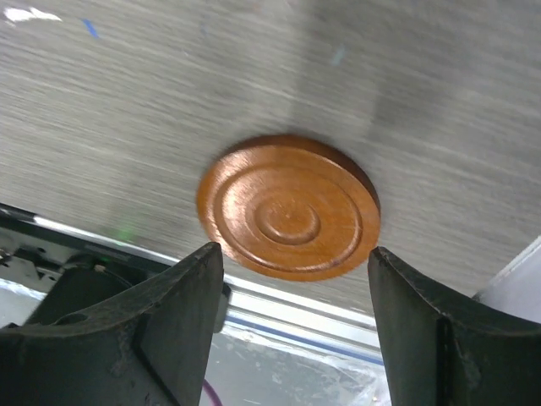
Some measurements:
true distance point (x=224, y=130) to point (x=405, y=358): 14.3 cm
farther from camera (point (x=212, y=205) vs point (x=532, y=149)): point (x=212, y=205)
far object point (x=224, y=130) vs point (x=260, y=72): point (x=224, y=130)
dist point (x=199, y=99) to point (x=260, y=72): 3.7 cm
